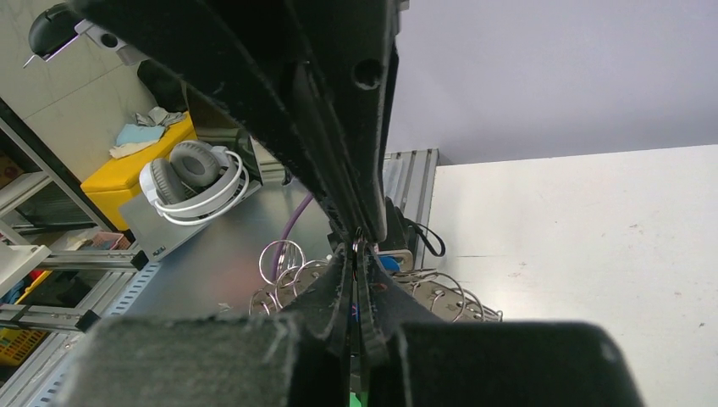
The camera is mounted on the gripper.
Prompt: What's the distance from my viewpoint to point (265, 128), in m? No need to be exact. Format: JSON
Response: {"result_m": 0.10}

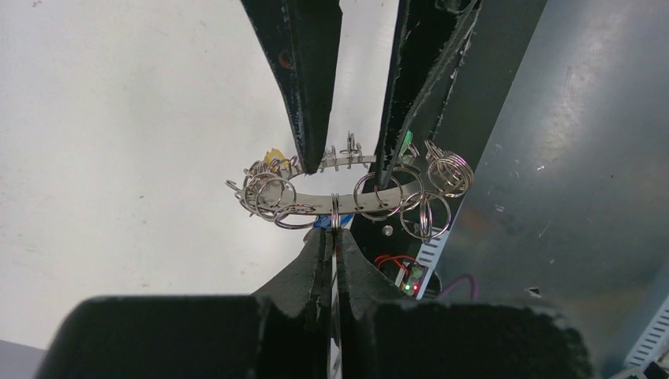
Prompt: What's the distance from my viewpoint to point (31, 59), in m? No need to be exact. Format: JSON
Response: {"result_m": 0.38}

